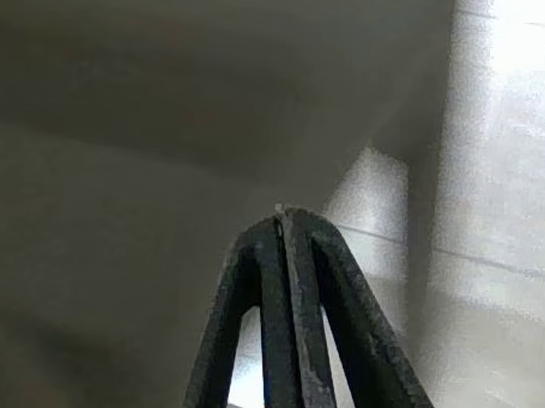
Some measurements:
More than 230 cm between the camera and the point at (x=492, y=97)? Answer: no
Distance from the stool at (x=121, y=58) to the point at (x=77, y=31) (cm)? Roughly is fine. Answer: around 4 cm
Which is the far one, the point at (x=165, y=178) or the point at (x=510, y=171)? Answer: the point at (x=510, y=171)
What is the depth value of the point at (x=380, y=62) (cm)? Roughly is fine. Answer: around 39 cm
